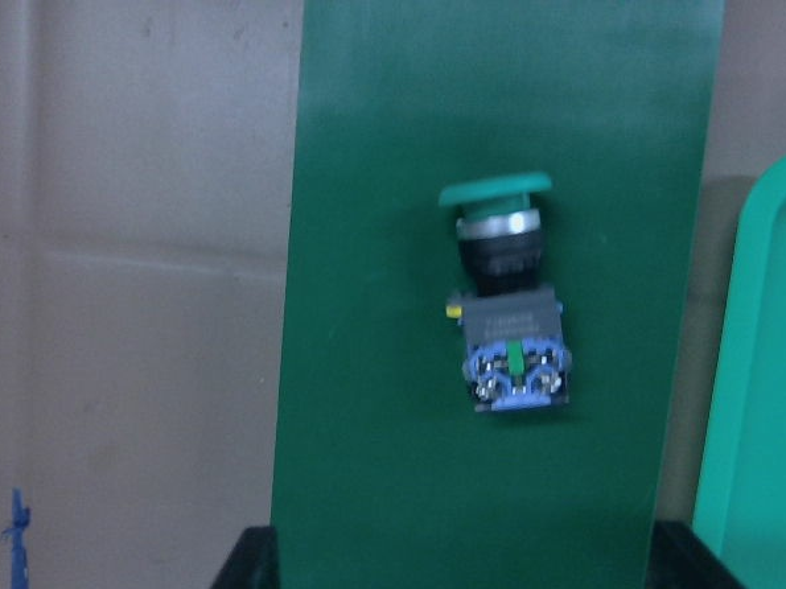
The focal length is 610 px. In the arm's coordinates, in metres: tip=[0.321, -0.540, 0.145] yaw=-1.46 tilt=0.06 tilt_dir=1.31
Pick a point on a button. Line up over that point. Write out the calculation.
Button: at (510, 297)
Going straight down, the gripper lands at: (460, 456)
Offset right in the image ≈ 0.019 m
Offset up in the image ≈ 0.061 m
Image right, in the arm's axes = (cos(yaw), sin(yaw)) = (cos(-1.46), sin(-1.46)) = (0.111, -0.994)
Image up, in the arm's axes = (-sin(yaw), cos(yaw)) = (0.994, 0.111)
Move = offset right × image right + offset up × image up = 0.019 × (0.111, -0.994) + 0.061 × (0.994, 0.111) = (0.063, -0.012) m
Target = tip + move = (0.321, -0.540) + (0.063, -0.012) = (0.384, -0.552) m
Distance to move = √(0.063² + (-0.012)²) = 0.064 m
Lined up already (within 0.02 m)? 0.064 ≥ 0.02, so no
